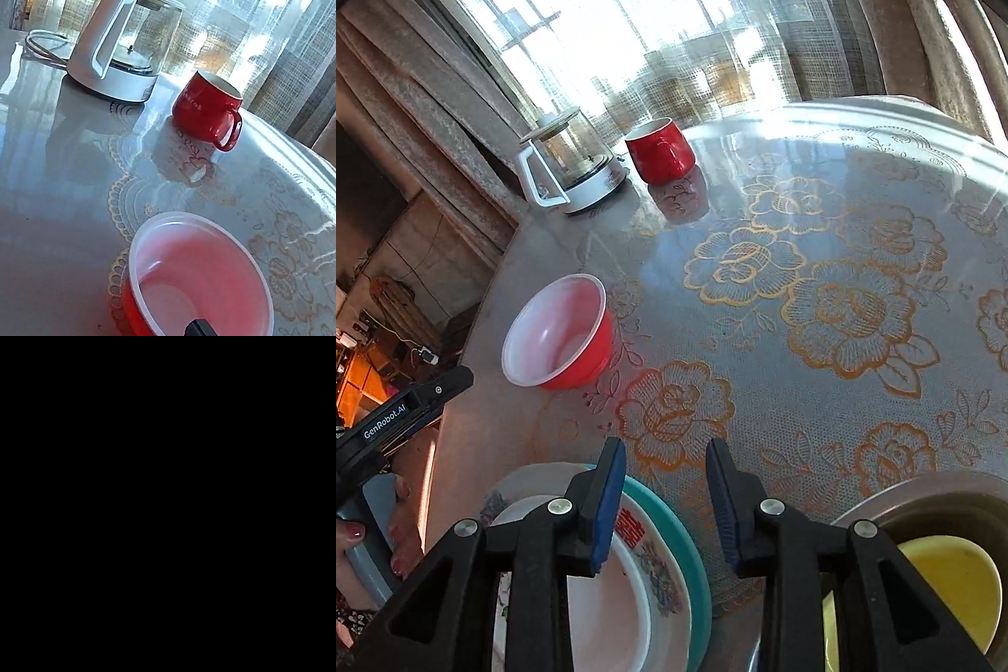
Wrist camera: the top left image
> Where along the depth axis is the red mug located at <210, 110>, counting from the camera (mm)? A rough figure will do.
Approx. 435 mm.
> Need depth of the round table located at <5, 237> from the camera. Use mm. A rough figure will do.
Approx. 194 mm.
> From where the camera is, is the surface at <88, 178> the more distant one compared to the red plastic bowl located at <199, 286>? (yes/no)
Yes.
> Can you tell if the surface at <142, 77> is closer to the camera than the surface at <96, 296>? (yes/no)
No.
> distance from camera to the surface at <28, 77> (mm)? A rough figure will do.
Approx. 385 mm.
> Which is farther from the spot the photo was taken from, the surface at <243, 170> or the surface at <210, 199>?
The surface at <243, 170>.
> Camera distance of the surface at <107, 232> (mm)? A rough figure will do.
Approx. 246 mm.
